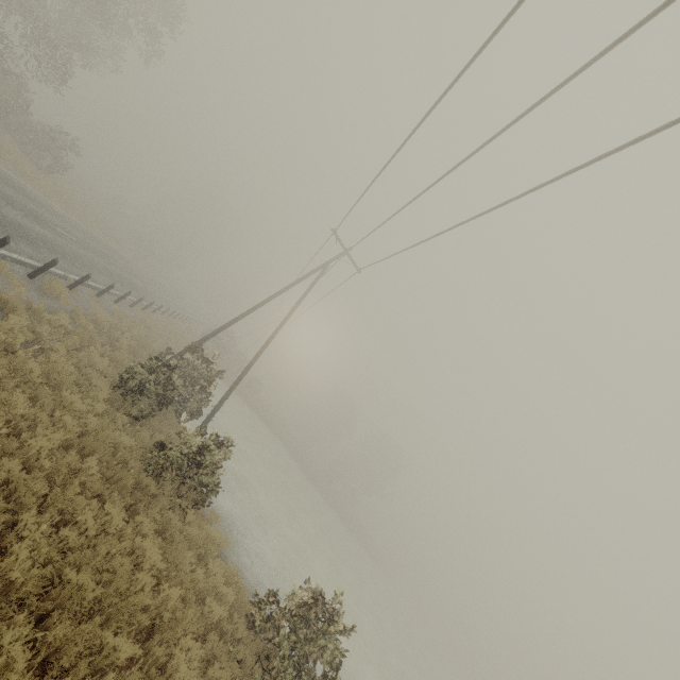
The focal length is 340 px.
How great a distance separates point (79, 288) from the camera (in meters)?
15.3

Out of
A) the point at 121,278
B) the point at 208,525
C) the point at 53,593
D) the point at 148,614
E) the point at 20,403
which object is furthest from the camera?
the point at 121,278

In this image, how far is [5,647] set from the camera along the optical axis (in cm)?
372

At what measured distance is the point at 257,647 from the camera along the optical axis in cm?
820

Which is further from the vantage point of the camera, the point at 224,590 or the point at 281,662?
the point at 224,590

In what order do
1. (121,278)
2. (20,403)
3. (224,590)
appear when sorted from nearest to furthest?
(20,403) → (224,590) → (121,278)

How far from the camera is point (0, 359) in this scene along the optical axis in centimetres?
654

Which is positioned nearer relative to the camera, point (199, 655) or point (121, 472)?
point (199, 655)

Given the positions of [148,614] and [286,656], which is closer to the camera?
[148,614]

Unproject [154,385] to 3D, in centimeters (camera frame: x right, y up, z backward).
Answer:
(-592, -144, -1085)

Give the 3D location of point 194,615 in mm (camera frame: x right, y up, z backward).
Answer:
(-3086, -5867, -7234)

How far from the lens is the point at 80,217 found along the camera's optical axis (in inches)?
1090

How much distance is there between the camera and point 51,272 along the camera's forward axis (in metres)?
13.4

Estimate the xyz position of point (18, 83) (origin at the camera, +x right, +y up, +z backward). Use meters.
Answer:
(-20.40, 16.28, -21.58)

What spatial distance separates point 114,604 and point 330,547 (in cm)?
2612

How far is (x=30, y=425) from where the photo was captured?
23.7 feet

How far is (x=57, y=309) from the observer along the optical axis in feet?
35.7
